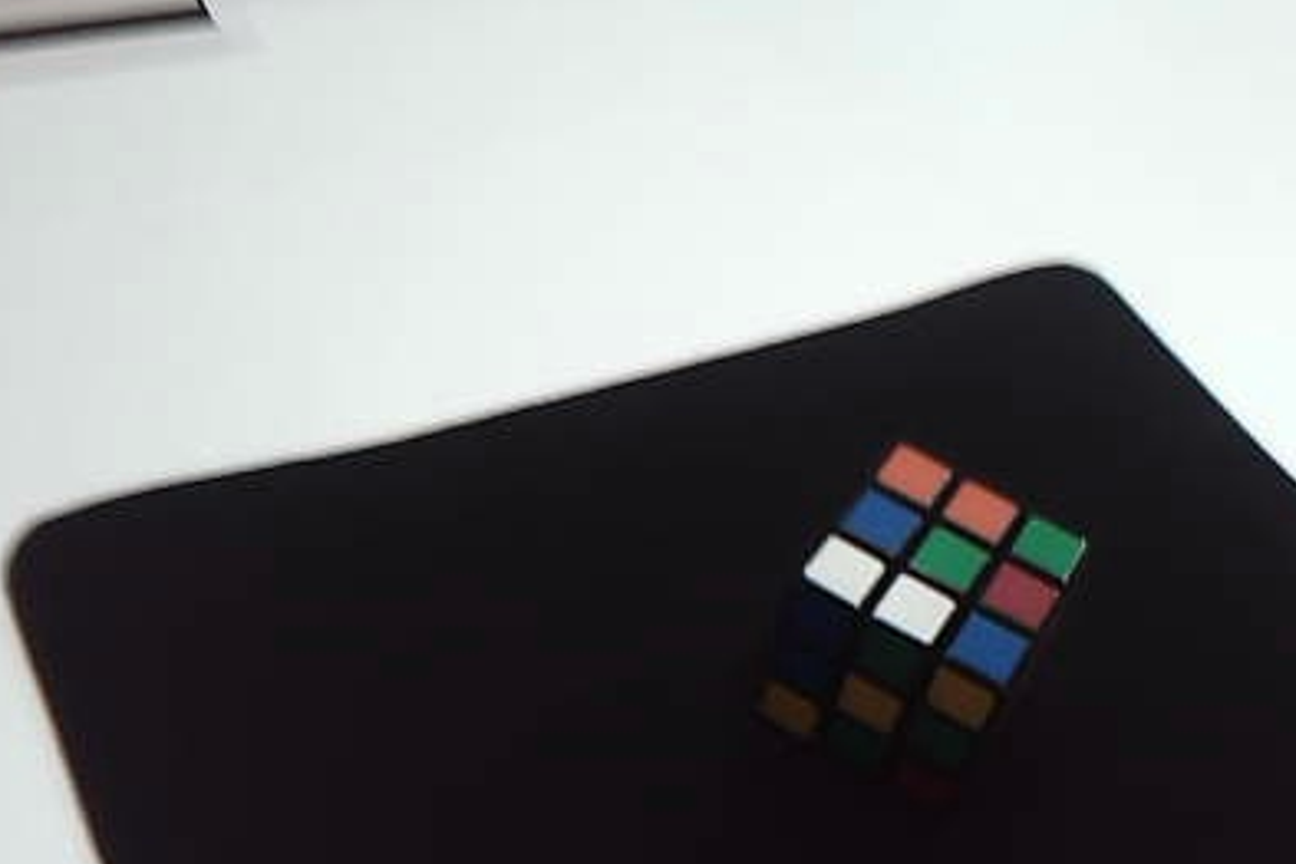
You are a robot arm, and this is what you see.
distance camera to the cube: 35 centimetres.
grip width for the cube: 6 centimetres.
the cube major axis length: 8 centimetres.
